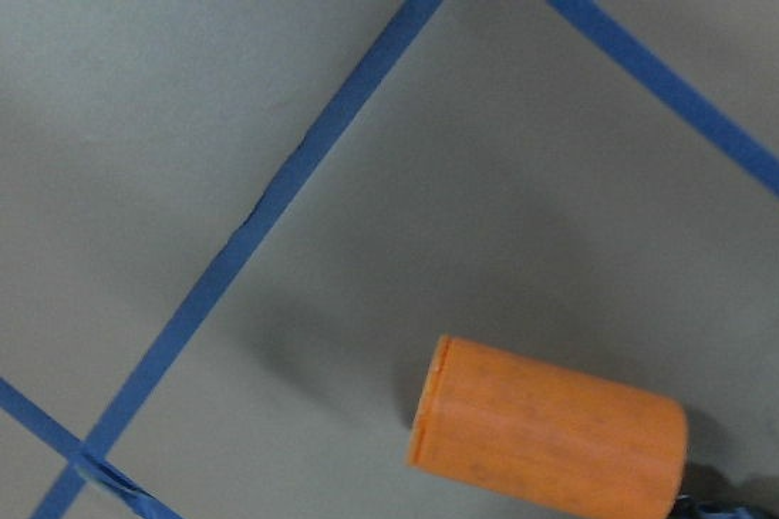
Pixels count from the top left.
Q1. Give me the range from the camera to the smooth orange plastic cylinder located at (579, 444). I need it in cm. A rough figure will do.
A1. roughly 20 centimeters

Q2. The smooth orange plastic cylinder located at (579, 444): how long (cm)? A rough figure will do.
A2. roughly 8 centimeters

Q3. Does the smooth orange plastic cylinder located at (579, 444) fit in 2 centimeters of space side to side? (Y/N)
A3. N

